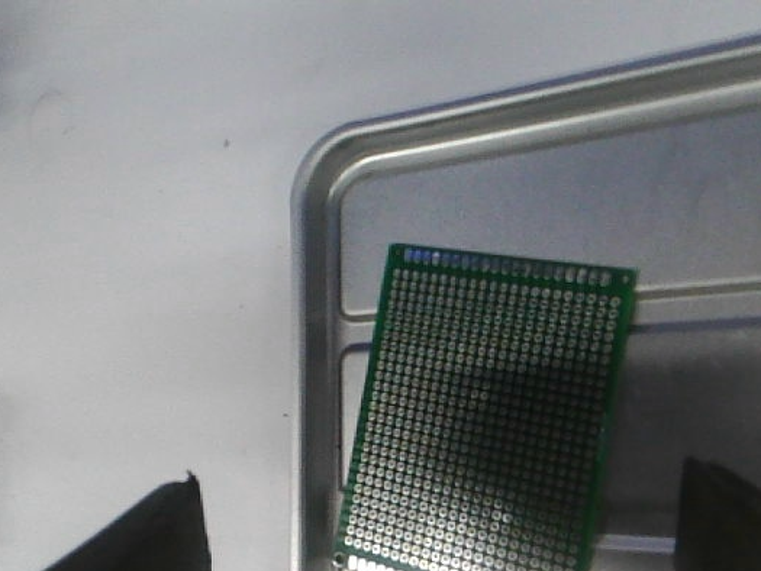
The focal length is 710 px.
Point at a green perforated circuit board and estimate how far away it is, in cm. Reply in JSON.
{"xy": [471, 489], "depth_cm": 16.4}
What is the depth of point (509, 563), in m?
0.16
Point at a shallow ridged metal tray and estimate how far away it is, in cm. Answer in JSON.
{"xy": [726, 170], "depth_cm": 15.0}
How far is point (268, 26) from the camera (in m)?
0.21
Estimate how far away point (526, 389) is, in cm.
16.1
